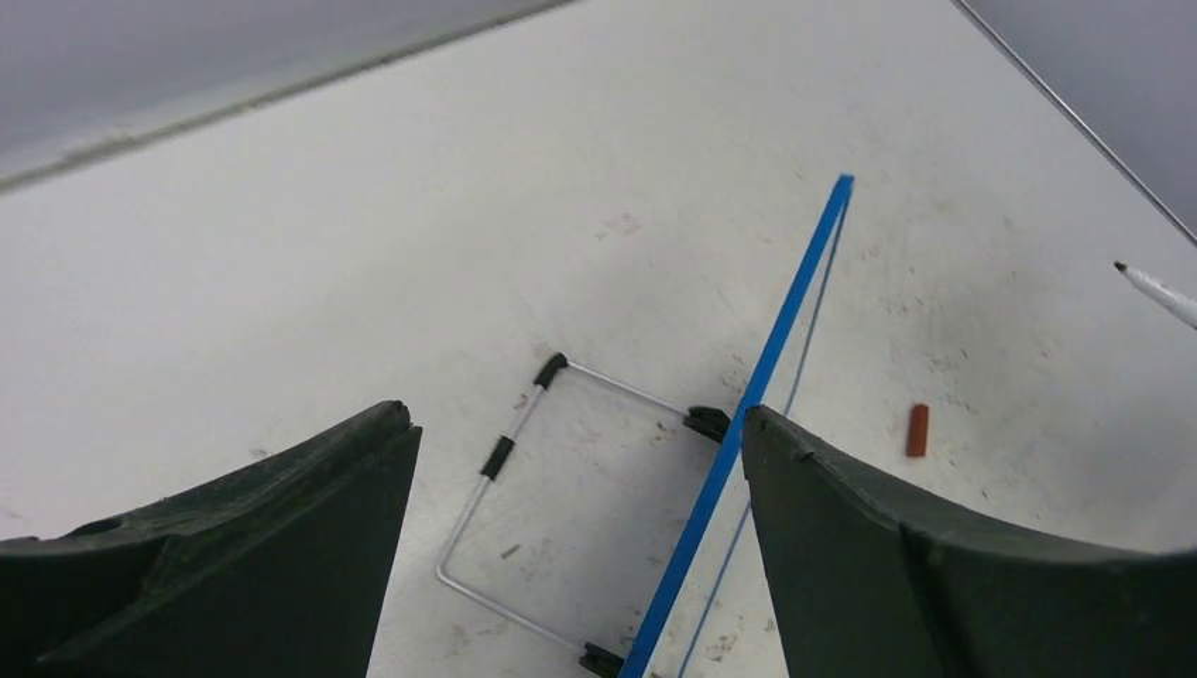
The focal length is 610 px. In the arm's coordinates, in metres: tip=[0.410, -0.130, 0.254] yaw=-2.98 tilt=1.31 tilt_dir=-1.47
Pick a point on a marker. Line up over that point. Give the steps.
Marker: at (1182, 307)
Spot straight below the gripper: (499, 535)
Gap right in the image ≈ 0.295 m
Gap up in the image ≈ 0.089 m
Image right, in the arm's axes = (cos(yaw), sin(yaw)) = (cos(-2.98), sin(-2.98)) = (-0.987, -0.161)
Image up, in the arm's axes = (-sin(yaw), cos(yaw)) = (0.161, -0.987)
Move = gap right × image right + gap up × image up = 0.295 × (-0.987, -0.161) + 0.089 × (0.161, -0.987) = (-0.277, -0.135) m
Goal = tip + move = (0.410, -0.130) + (-0.277, -0.135) = (0.133, -0.265) m
Distance to move = √((-0.277)² + (-0.135)²) = 0.308 m
Lined up before the move (within 0.02 m)? 0.308 ≥ 0.02, so no
